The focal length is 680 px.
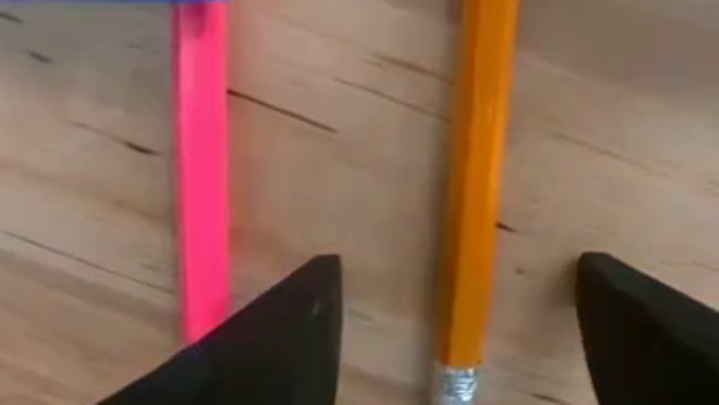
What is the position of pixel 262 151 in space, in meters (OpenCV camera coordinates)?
(-0.015, -0.008, 0.104)

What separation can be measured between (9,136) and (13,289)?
0.025 meters

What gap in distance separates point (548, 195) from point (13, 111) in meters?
0.082

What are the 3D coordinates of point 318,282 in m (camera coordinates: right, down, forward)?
(-0.005, 0.011, 0.092)

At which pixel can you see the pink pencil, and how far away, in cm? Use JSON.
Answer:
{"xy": [201, 103], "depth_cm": 9.8}

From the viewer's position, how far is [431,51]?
0.098m

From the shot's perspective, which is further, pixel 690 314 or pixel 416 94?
pixel 416 94

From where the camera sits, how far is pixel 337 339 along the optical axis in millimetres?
97

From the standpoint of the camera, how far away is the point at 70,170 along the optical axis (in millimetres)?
106

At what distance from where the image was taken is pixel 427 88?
3.92 inches

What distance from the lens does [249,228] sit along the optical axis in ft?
0.354

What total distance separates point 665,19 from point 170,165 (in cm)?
7.7

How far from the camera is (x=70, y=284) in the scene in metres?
0.112

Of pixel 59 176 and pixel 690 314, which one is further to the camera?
pixel 59 176

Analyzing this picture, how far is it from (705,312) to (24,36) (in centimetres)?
10.0

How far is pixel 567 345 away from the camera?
11.2 cm

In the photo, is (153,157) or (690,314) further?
(153,157)

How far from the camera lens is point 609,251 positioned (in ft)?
0.349
